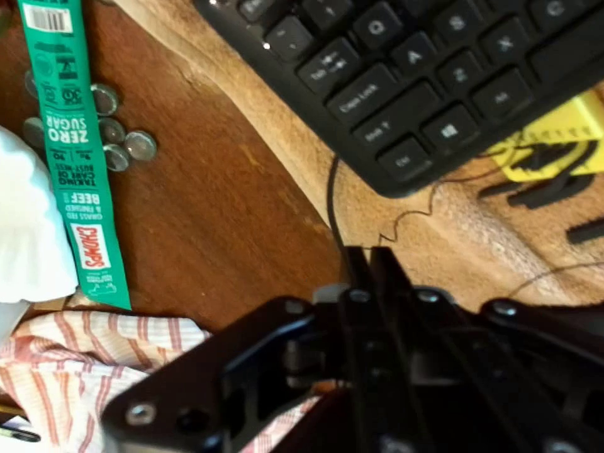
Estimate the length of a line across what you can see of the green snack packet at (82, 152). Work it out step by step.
Physical size: about 3.5 cm
Edges: (46, 159), (104, 149)
Apparent size = sqrt((104 - 46)^2 + (159 - 149)^2) = 59 px
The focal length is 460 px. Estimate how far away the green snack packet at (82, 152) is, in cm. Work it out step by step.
Depth = focal length * physical size / apparent size = 460 * 3.5 / 59 = 27.3 cm
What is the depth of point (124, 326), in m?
0.398
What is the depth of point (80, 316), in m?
0.405
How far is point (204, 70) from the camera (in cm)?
22.8
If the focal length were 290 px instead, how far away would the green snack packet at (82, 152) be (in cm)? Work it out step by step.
Depth = focal length * physical size / apparent size = 290 * 3.5 / 59 = 17.2 cm
